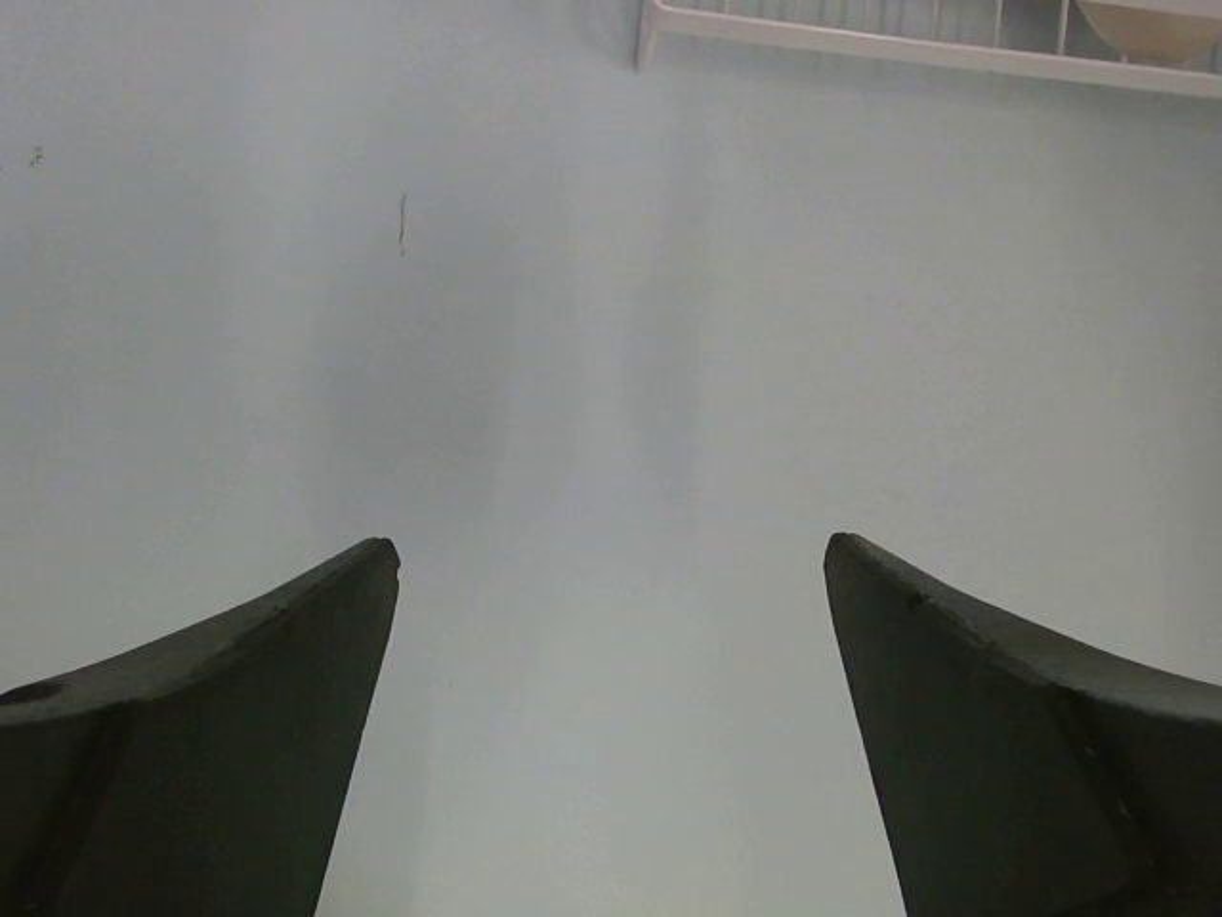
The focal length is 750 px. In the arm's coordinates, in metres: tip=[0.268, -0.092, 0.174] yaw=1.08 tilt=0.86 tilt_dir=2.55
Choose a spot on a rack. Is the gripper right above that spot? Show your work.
Rack: at (1041, 39)
Where the gripper would land: (568, 495)
Gap right in the image: about 0.209 m
Gap up in the image: about 0.198 m
Image right, in the arm's axes = (cos(yaw), sin(yaw)) = (cos(1.08), sin(1.08)) = (0.471, 0.882)
Image up, in the arm's axes = (-sin(yaw), cos(yaw)) = (-0.882, 0.471)
Move = gap right * image right + gap up * image up = 0.209 * (0.471, 0.882) + 0.198 * (-0.882, 0.471) = (-0.076, 0.278) m
New position = tip + move = (0.268, -0.092) + (-0.076, 0.278) = (0.192, 0.186) m
Distance to move = sqrt((-0.076)^2 + 0.278^2) = 0.288 m
Lined up (within 0.02 m)? 0.288 >= 0.02, so no
